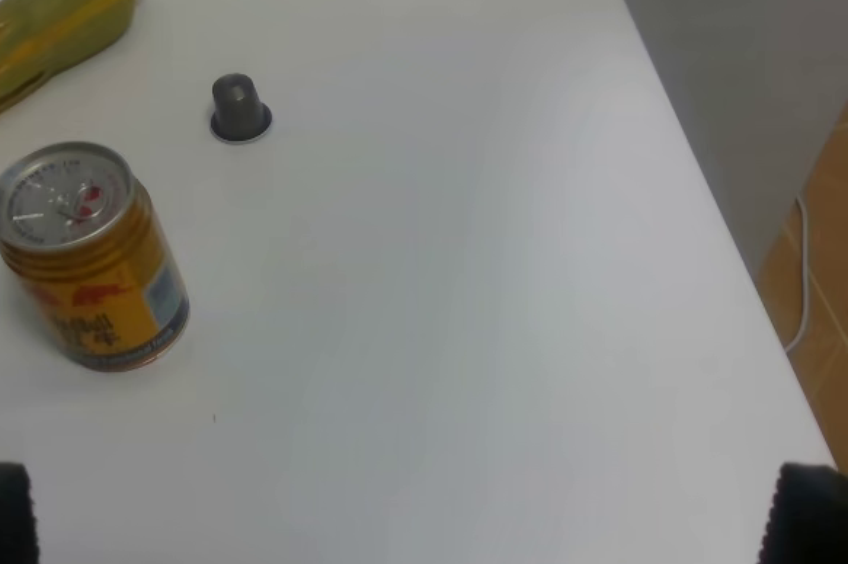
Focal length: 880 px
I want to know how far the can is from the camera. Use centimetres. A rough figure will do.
36 cm.
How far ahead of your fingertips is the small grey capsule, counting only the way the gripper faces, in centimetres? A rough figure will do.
41 cm.
